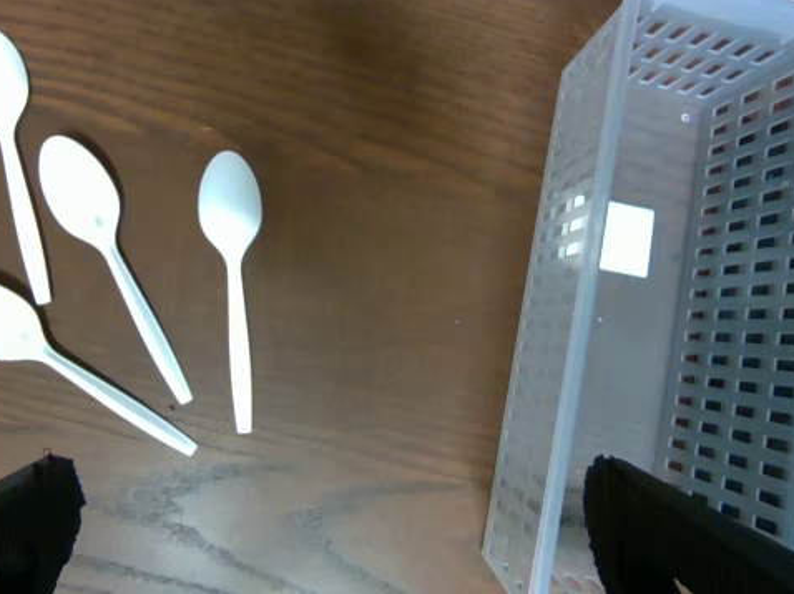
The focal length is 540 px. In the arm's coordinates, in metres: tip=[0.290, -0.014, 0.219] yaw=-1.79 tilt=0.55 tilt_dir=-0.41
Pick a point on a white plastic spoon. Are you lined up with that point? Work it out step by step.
White plastic spoon: pixel (77, 181)
Where the gripper would land: (280, 383)
Offset right in the picture: about -0.119 m
Offset up in the picture: about 0.116 m
Picture right, in the arm's axes = (cos(yaw), sin(yaw)) = (cos(-1.79), sin(-1.79)) = (-0.217, -0.976)
Picture up, in the arm's axes = (-sin(yaw), cos(yaw)) = (0.976, -0.217)
Move = offset right * picture right + offset up * picture up = -0.119 * (-0.217, -0.976) + 0.116 * (0.976, -0.217) = (0.139, 0.091) m
New position = tip + move = (0.290, -0.014) + (0.139, 0.091) = (0.429, 0.077) m
Distance to move = sqrt(0.139^2 + 0.091^2) = 0.166 m
Lined up (within 0.02 m)? 0.166 >= 0.02, so no
